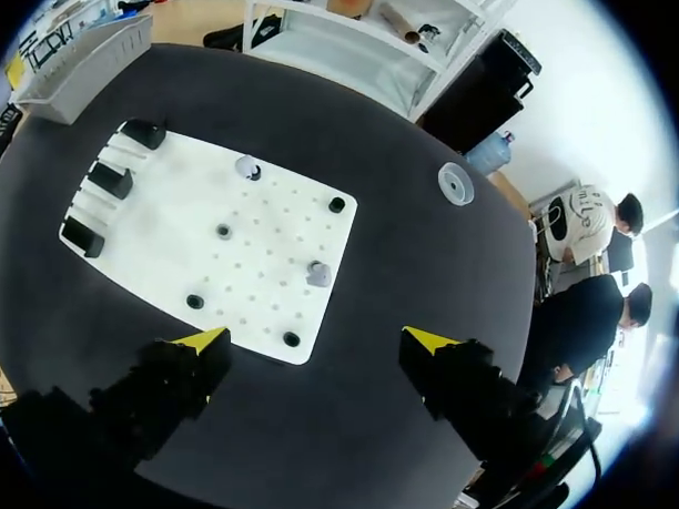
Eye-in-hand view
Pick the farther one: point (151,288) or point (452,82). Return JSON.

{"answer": "point (452,82)"}

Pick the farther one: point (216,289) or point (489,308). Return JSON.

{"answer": "point (489,308)"}

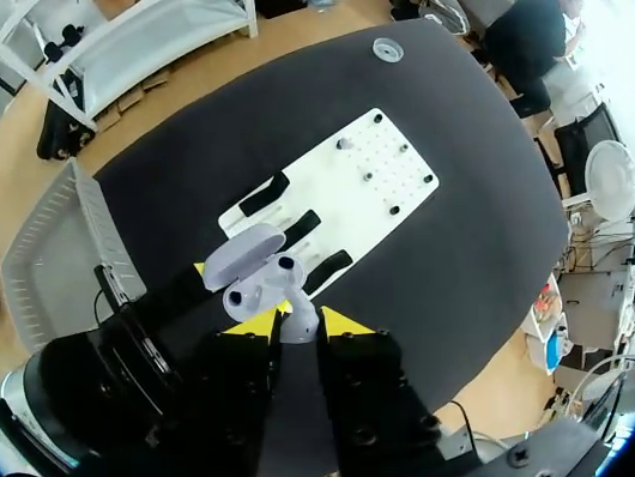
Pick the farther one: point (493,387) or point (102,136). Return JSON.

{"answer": "point (102,136)"}

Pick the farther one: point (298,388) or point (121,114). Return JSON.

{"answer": "point (121,114)"}

